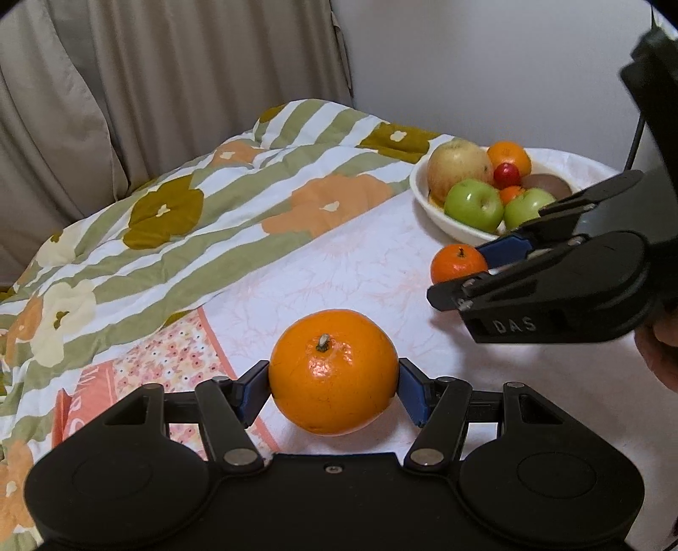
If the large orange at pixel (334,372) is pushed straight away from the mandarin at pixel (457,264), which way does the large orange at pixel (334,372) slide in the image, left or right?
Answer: left
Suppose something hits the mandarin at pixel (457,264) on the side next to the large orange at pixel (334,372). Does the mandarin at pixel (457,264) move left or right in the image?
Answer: right
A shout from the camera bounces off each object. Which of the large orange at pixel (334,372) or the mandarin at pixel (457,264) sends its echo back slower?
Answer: the mandarin
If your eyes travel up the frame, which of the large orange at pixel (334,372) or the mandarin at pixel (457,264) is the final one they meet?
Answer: the mandarin
